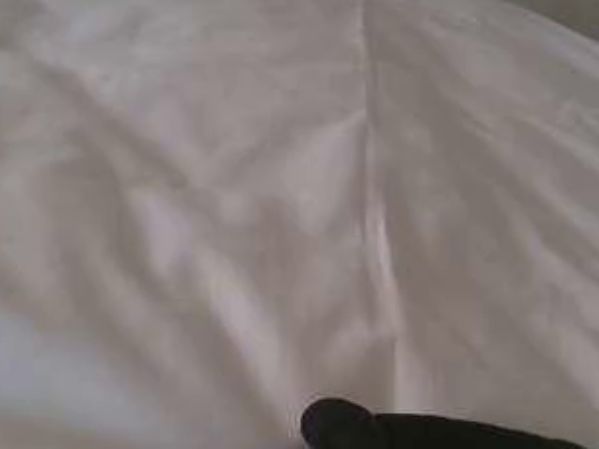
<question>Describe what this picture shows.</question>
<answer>Creased fabric with a raised fold or seam running down it fills most of the view, and part of a gripper pokes in at the bottom.</answer>
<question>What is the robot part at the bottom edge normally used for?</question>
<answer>Grasping and holding things</answer>
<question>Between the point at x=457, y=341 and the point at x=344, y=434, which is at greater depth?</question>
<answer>point at x=457, y=341</answer>
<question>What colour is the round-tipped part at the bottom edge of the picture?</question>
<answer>It is black.</answer>
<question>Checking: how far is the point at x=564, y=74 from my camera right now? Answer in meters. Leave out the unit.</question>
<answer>0.828</answer>
